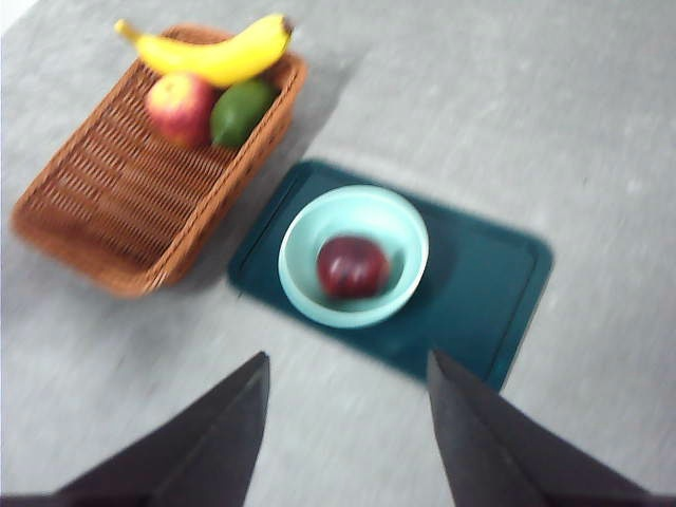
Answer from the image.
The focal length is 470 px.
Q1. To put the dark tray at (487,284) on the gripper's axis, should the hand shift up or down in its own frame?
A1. down

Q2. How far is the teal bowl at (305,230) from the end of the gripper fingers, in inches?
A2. ~11.6 inches

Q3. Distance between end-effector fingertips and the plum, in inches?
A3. ~10.0 inches

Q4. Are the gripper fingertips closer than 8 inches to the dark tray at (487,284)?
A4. no

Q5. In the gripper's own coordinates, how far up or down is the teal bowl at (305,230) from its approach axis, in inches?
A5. down 2.4 inches

